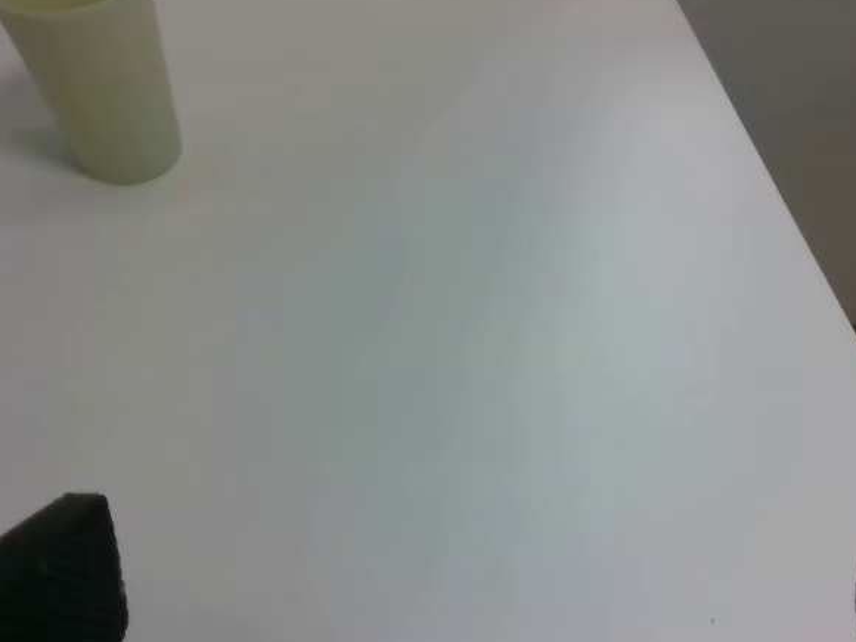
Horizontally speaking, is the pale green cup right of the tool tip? no
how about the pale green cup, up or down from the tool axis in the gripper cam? up
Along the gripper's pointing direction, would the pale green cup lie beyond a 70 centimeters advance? no
